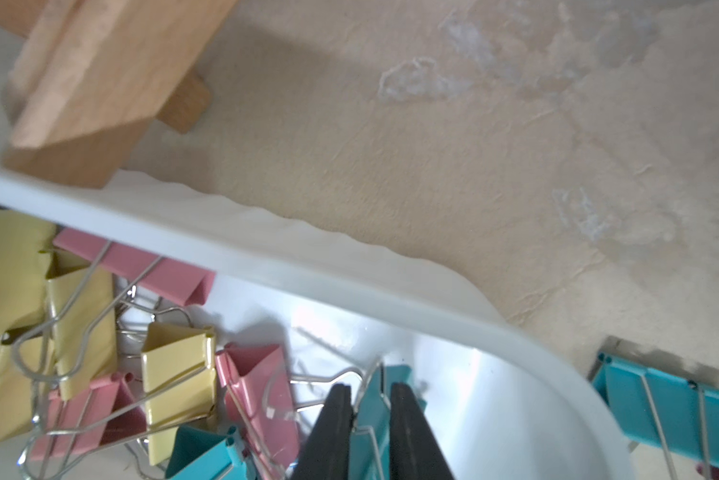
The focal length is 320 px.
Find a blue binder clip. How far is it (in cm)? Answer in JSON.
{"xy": [210, 474], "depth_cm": 13.0}
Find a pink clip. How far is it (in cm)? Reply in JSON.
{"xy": [181, 282], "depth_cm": 12.1}
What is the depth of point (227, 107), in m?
0.124
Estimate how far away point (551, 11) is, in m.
0.109
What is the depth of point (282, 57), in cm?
11.9
